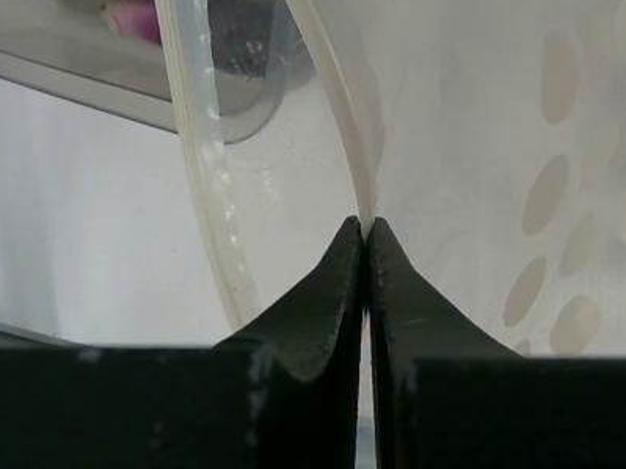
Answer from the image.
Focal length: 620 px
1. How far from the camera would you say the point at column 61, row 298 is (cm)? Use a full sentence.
The estimated depth of the point at column 61, row 298 from the camera is 59.0 centimeters.
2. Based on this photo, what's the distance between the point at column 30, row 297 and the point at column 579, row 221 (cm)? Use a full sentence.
The segment joining the point at column 30, row 297 and the point at column 579, row 221 has a length of 50.2 centimeters.
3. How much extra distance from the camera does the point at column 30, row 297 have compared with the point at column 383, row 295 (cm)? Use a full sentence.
The distance from the camera to the point at column 30, row 297 minus the distance to the point at column 383, row 295 comes out to 51.4 centimeters.
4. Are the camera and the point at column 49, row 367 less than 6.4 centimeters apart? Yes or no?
yes
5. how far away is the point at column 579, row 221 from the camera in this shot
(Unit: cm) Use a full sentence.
In camera coordinates, the point at column 579, row 221 has a depth of 33.5 centimeters.
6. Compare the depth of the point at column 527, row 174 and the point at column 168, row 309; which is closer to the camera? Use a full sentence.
The nearer to the camera, of the point at column 527, row 174 and the point at column 168, row 309, is the point at column 527, row 174.
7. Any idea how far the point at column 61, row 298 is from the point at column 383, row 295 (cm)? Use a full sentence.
The real-world distance between the point at column 61, row 298 and the point at column 383, row 295 is approximately 54.6 centimeters.
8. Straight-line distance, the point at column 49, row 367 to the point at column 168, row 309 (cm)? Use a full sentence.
From the point at column 49, row 367 to the point at column 168, row 309 it is 49.8 centimeters.
